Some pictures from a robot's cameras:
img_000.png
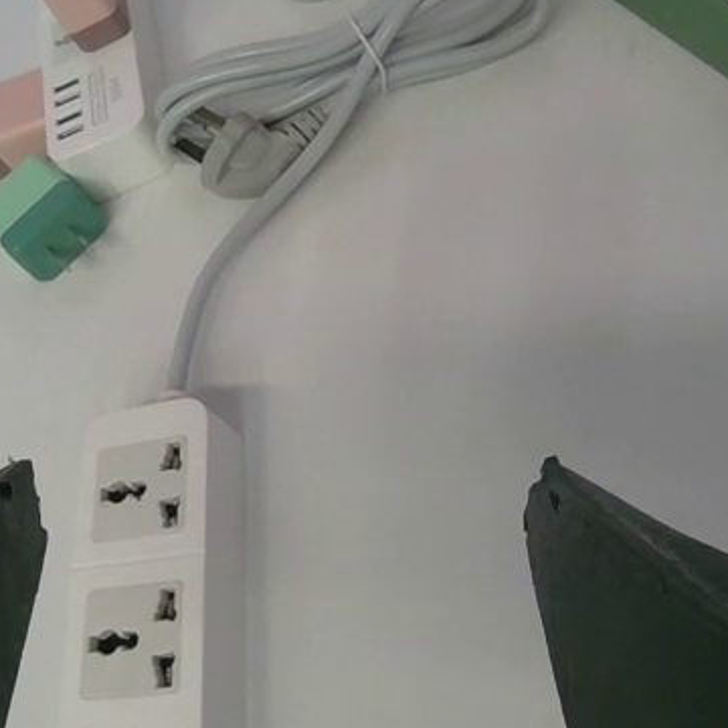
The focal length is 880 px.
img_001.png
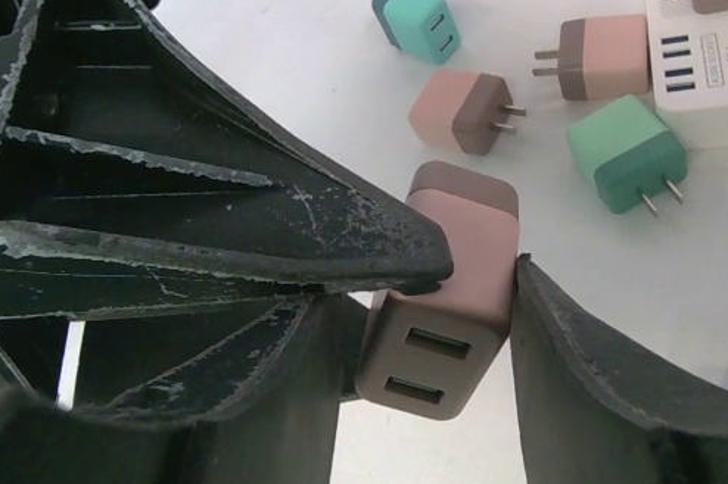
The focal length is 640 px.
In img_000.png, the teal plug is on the left.
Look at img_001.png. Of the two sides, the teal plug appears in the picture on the right.
